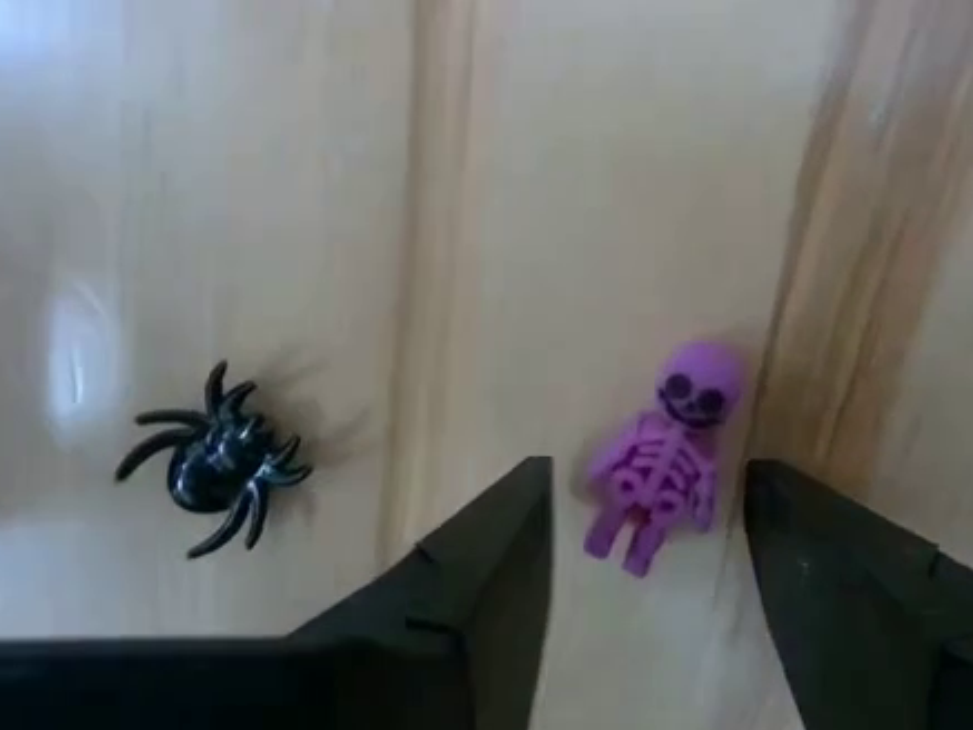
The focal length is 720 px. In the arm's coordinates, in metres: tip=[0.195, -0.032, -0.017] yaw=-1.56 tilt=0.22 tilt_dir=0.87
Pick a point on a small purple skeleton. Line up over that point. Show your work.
Small purple skeleton: at (655, 468)
Spot straight below the gripper: (656, 490)
Offset right in the image ~ 0.000 m
Offset up in the image ~ 0.007 m
Image right, in the arm's axes = (cos(yaw), sin(yaw)) = (cos(-1.56), sin(-1.56)) = (0.011, -1.000)
Image up, in the arm's axes = (-sin(yaw), cos(yaw)) = (1.000, 0.011)
Move = offset right * image right + offset up * image up = 0.000 * (0.011, -1.000) + 0.007 * (1.000, 0.011) = (0.007, 0.000) m
Target = tip + move = (0.195, -0.032) + (0.007, 0.000) = (0.202, -0.032) m
Distance to move = sqrt(0.007**2 + 0.000**2) = 0.007 m
Lined up before moving (within 0.02 m)? 0.007 < 0.02, so yes
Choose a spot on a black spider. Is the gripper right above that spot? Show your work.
Black spider: at (230, 466)
Spot straight below the gripper: (656, 490)
Offset right in the image ~ -0.067 m
Offset up in the image ~ 0.003 m
Image right, in the arm's axes = (cos(yaw), sin(yaw)) = (cos(-1.56), sin(-1.56)) = (0.011, -1.000)
Image up, in the arm's axes = (-sin(yaw), cos(yaw)) = (1.000, 0.011)
Move = offset right * image right + offset up * image up = -0.067 * (0.011, -1.000) + 0.003 * (1.000, 0.011) = (0.002, 0.067) m
Target = tip + move = (0.195, -0.032) + (0.002, 0.067) = (0.197, 0.035) m
Distance to move = sqrt(0.002**2 + 0.067**2) = 0.067 m
Lined up (within 0.02 m)? 0.067 >= 0.02, so no
